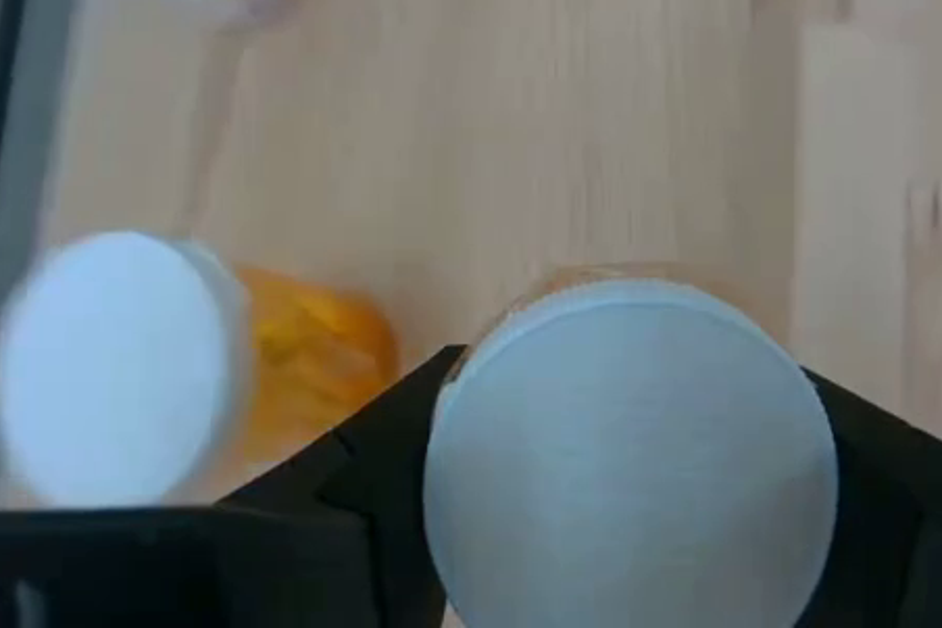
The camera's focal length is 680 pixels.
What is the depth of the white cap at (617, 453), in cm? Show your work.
Real span ≈ 4.4 cm
Endpoints: (428, 453), (834, 453)
Span in the image = 834 - 428 = 406 px
Depth = focal length · real span / span in the image = 680 · 4.4 / 406 = 7.4 cm
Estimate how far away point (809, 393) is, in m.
0.073
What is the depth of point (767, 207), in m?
0.292
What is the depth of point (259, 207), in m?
0.182
